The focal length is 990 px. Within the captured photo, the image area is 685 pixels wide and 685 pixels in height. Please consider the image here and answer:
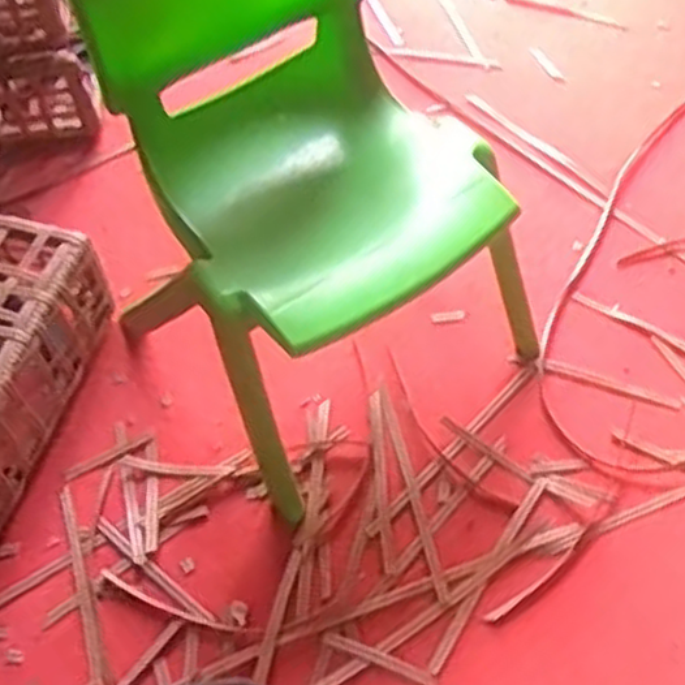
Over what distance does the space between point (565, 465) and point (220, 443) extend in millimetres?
359

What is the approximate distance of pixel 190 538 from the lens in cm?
98.6

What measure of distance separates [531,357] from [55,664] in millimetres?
564

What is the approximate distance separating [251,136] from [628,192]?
522 millimetres

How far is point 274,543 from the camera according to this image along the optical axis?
97.8cm

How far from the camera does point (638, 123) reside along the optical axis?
1.26m

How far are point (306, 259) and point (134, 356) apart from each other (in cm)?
27.6

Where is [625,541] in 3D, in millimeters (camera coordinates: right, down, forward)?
(279, 196, 967)

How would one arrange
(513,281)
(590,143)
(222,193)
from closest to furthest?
(222,193) → (513,281) → (590,143)

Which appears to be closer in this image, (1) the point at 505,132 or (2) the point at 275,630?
(2) the point at 275,630

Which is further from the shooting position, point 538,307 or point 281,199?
point 538,307

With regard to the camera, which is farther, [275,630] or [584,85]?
[584,85]

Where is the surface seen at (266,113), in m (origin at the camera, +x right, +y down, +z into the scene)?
(-0.072, -0.217, 0.931)

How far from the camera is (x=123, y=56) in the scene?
771mm

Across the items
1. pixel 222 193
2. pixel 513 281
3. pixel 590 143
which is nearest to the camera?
pixel 222 193

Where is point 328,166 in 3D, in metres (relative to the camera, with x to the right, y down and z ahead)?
(-0.013, -0.169, 0.937)

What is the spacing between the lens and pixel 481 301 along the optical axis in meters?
1.12

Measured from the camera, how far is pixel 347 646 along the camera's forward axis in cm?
92.2

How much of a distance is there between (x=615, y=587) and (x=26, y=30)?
837 mm

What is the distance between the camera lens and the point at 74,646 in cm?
93.3

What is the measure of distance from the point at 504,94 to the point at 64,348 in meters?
0.69

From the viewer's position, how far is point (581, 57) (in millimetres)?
1347

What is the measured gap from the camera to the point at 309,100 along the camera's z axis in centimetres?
94.9
